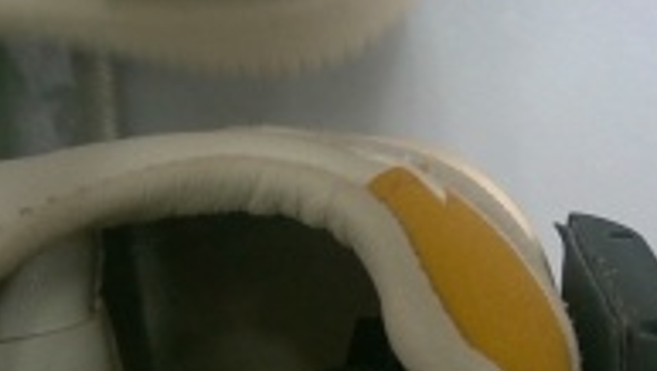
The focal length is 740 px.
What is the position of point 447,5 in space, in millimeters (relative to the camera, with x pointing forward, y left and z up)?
(162, -26, 39)

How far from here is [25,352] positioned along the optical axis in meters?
0.088

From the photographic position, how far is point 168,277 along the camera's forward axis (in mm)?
132

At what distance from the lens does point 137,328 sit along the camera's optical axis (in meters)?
0.134

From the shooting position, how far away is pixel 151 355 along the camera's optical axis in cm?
13.8

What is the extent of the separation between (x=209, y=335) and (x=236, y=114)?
54 millimetres

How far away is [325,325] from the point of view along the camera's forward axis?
12.7cm

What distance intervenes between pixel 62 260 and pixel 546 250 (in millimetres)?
91

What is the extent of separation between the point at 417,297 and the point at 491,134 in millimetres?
87

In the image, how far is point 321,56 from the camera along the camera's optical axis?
6.38 inches

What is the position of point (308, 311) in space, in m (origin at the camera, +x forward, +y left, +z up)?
(0.128, 0.003, -0.022)

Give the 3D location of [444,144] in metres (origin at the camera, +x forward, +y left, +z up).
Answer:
(0.154, -0.024, 0.008)

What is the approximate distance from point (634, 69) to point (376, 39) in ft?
0.182

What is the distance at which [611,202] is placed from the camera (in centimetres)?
14.2

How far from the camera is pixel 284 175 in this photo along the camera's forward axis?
7.9cm

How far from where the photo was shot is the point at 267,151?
8.1 centimetres
